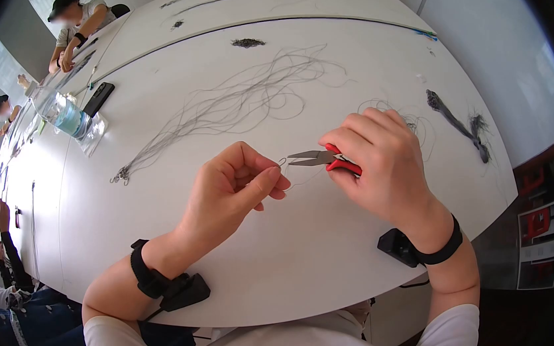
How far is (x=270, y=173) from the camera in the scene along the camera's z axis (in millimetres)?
194

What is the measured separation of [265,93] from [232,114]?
0.220ft

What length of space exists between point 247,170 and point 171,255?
11.9 centimetres

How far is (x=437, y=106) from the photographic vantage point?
0.316 m

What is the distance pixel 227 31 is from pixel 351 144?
0.424 metres

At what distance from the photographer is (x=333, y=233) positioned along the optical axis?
0.244 m

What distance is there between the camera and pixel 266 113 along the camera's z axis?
0.310 meters

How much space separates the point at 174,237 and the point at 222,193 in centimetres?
6.6

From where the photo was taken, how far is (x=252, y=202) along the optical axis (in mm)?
180

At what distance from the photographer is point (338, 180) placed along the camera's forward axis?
0.636ft

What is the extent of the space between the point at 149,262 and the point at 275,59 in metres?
0.388

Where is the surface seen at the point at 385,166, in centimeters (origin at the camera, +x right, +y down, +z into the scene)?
(8.5, -0.5, 14.4)

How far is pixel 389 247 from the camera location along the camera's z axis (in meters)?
0.208

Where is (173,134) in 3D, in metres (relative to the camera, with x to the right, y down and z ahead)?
(-0.171, -0.064, 0.301)

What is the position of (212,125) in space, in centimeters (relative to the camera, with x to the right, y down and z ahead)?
(-10.1, -7.5, 30.4)

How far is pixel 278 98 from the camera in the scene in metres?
0.320

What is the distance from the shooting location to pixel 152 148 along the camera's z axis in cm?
29.4

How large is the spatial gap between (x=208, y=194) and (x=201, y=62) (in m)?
0.327
